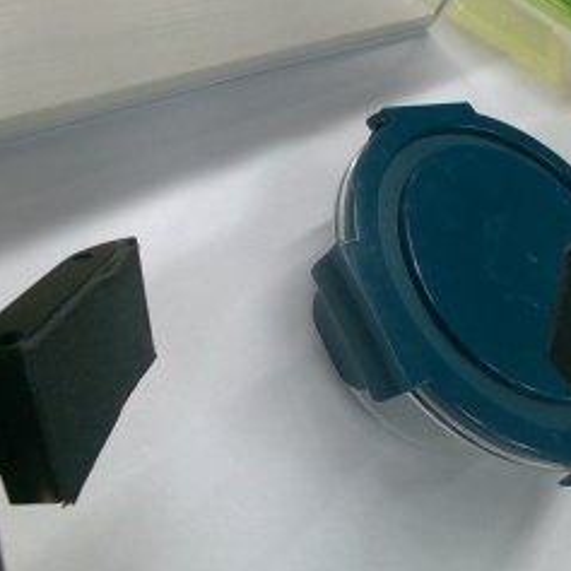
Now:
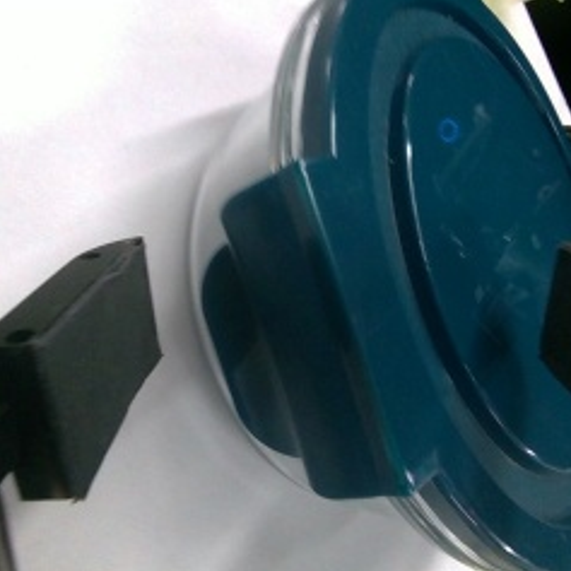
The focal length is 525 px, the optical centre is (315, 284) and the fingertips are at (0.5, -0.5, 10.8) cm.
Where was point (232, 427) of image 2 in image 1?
[348, 397]
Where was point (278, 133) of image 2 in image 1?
[338, 231]
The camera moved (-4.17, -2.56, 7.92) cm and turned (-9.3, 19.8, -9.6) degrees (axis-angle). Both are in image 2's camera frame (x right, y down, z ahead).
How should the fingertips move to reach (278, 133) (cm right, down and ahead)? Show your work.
Match in image 1: (338, 231)
Lens distortion: small
Corrected for the turn = (338, 231) rotated by (9.3, -19.8, 9.6) degrees = (167, 127)
Parallax in x = 167 - 278 = -111 px
Pixels from centre = 167 - 315 = -148 px
Depth = (focal length * move right - pixels from centre * move ahead) / parallax = (525 * (-4.17) - (-148) * 7.92) / (-111) = (-2189.25 - (-1172.16)) / (-111) = -1017.09 / (-111) = 9.2 cm
Right of the camera = (x - centre x) * depth / focal length = (278 - 315) * 9.2 / 525 = -0.6 cm
Down from the camera = (y - centre y) * depth / focal length = (133 - 284) * 9.2 / 525 = -2.6 cm
From the fingertips = (right, down, depth) - fingertips = (-0.6, -2.6, 9.2) - (0.5, -0.5, 10.8) = (-1.1, -2.1, -1.6) cm
Between the fingers? no
